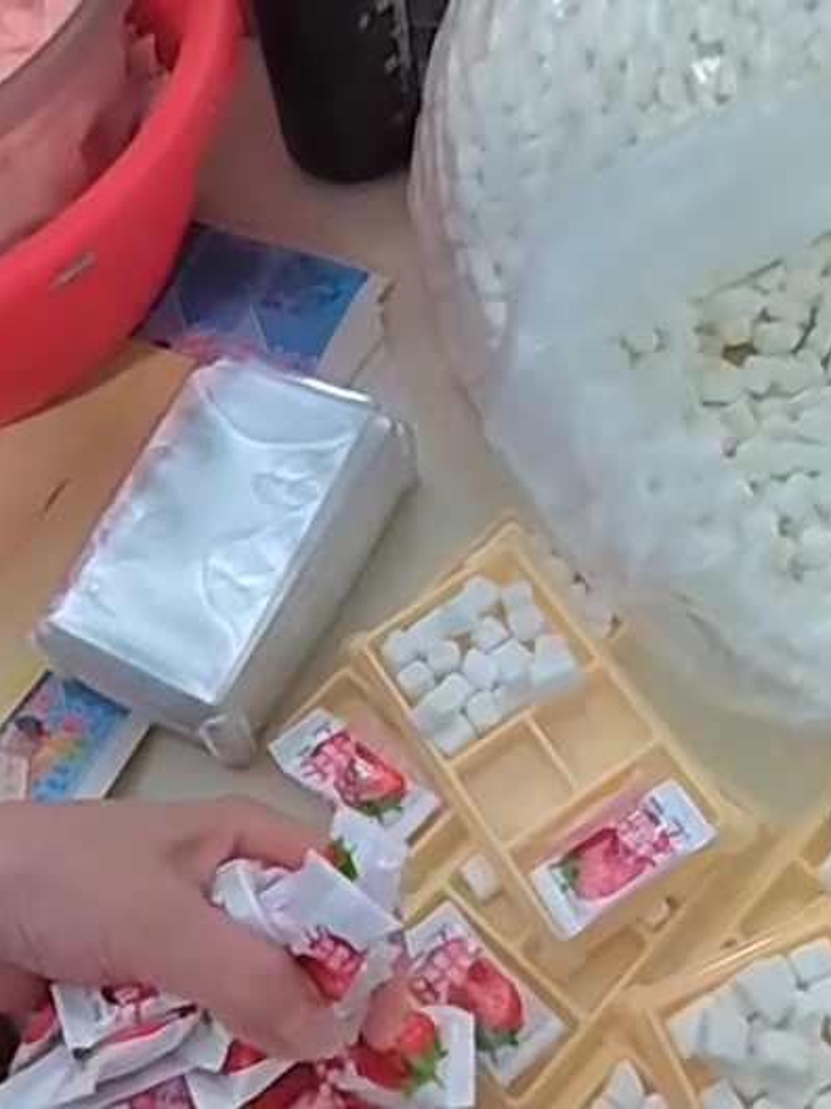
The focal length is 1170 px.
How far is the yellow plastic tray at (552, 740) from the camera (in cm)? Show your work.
Opposite edges: (419, 596), (659, 898)
Physical span ≈ 13.4 cm
Apparent span = √((659 - 419)² + (898 - 596)²) = 386 px
Depth = focal length × physical span / apparent span = 1170 × 13.4 / 386 = 40.6 cm
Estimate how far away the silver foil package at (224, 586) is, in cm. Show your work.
Opposite edges: (325, 383), (133, 711)
Physical span ≈ 14.1 cm
Apparent span = √((325 - 133)² + (711 - 383)²) = 380 px
Depth = focal length × physical span / apparent span = 1170 × 14.1 / 380 = 43.4 cm
